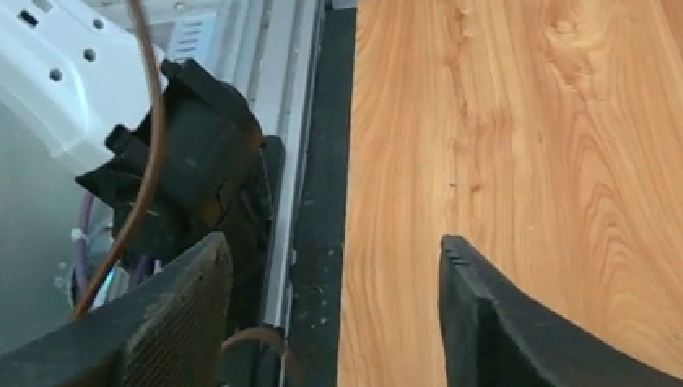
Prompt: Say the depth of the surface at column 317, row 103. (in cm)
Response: 55.9 centimeters.

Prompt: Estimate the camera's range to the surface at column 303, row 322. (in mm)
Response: 450 millimeters.

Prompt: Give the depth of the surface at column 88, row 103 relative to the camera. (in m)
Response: 0.323 meters.

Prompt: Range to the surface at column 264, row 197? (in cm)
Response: 47.1 centimeters.

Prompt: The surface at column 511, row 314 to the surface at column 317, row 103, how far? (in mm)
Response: 471 millimeters.

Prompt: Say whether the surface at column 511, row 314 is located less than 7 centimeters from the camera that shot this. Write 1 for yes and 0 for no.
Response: 0

